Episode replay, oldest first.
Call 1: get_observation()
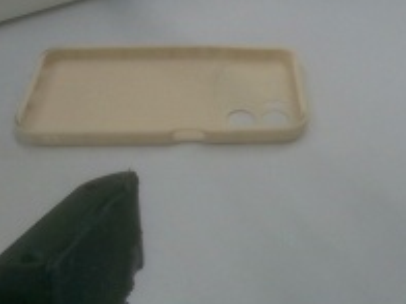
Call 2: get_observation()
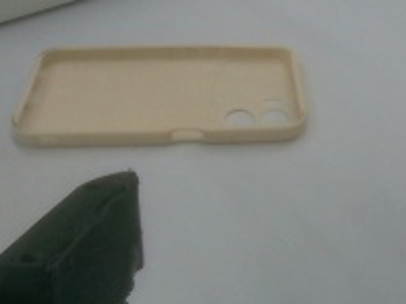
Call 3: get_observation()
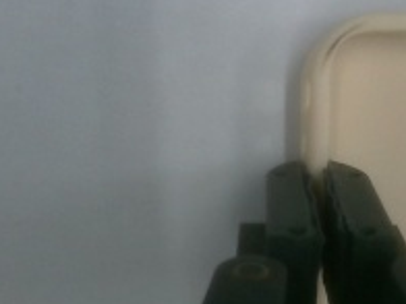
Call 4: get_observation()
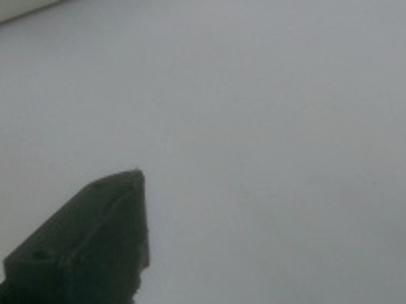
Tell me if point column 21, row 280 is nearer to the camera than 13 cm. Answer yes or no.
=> yes
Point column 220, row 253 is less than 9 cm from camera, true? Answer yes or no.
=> no
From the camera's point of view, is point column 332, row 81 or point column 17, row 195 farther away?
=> point column 332, row 81
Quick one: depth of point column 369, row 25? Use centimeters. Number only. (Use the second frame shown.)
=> 33.6
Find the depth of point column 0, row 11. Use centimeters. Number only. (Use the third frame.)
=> 10.4
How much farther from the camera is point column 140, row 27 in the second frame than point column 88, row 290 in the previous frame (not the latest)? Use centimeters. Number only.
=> 23.3
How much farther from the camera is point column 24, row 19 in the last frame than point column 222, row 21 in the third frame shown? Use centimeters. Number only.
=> 26.1
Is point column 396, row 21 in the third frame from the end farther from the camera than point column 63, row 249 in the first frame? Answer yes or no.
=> yes
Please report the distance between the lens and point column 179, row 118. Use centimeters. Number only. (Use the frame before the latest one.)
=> 10.7
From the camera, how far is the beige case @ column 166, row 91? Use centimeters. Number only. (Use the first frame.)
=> 29.6
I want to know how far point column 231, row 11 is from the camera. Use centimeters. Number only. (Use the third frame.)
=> 10.5
